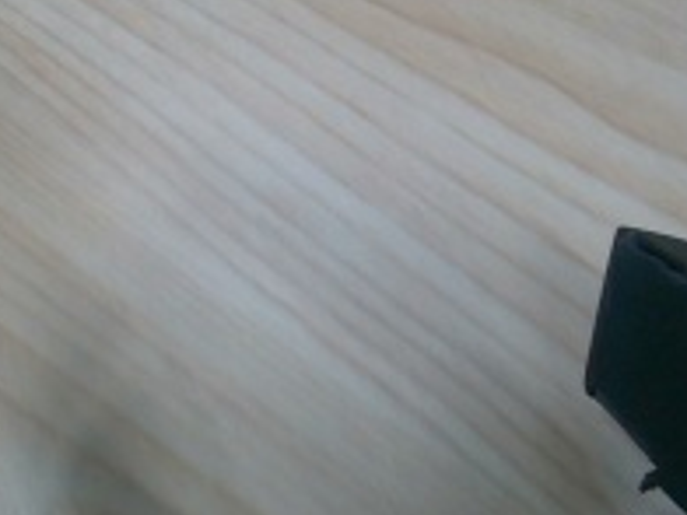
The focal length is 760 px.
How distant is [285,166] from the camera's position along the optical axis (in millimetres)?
140

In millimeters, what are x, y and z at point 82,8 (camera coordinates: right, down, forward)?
(-58, -56, 161)

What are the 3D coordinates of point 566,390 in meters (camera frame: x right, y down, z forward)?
(0.032, 0.019, 0.120)

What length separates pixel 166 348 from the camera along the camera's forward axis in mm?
121

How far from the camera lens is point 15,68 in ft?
0.499

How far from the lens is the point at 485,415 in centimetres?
11.7

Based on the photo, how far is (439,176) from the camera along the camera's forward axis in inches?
5.49

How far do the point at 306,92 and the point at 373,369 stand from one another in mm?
58

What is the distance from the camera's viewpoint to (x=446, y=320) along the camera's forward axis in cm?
12.5

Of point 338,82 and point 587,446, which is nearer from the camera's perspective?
point 587,446

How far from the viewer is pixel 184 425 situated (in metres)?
0.114

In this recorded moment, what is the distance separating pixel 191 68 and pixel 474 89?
56mm

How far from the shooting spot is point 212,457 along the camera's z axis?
112 millimetres

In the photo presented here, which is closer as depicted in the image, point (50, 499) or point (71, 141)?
point (50, 499)

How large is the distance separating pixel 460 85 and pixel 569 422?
6.6cm

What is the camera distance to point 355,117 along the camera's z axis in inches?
5.74

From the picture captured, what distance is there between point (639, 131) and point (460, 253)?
4.2 cm

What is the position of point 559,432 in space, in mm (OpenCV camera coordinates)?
(30, 25, 117)

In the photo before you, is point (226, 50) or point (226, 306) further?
point (226, 50)

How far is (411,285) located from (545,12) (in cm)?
7.0

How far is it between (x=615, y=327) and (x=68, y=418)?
78 mm
